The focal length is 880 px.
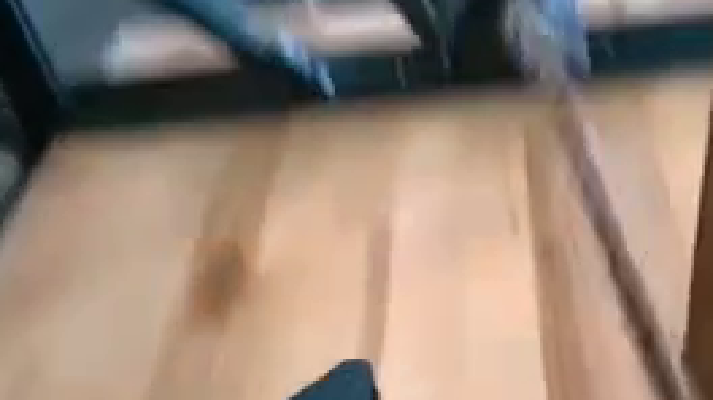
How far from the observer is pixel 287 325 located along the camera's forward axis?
1.588ft

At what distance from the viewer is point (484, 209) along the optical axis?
0.513 metres

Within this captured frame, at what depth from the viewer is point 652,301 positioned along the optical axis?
42.8 cm

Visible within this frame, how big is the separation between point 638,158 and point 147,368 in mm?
304

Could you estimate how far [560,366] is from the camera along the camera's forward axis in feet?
1.362

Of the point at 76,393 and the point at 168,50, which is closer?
the point at 76,393

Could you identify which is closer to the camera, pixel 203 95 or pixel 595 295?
pixel 595 295

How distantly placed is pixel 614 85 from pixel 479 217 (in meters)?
0.144

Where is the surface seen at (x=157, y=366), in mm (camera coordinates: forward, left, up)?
(488, 104, -90)

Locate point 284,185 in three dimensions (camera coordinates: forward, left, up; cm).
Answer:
(57.6, 4.3, 0.9)

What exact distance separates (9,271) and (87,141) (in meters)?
0.125

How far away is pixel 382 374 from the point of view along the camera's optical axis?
44.3cm

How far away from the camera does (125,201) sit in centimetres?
60.5

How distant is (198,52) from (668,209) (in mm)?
364

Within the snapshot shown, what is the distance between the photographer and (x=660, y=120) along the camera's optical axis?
1.741 feet

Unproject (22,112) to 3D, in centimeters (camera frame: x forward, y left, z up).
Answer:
(68.1, 23.5, 6.1)

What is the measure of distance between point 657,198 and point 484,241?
102 millimetres

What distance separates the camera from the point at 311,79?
63.5cm

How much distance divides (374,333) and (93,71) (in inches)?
13.15

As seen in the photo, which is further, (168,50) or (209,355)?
(168,50)

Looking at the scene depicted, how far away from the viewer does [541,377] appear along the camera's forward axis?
0.414 meters
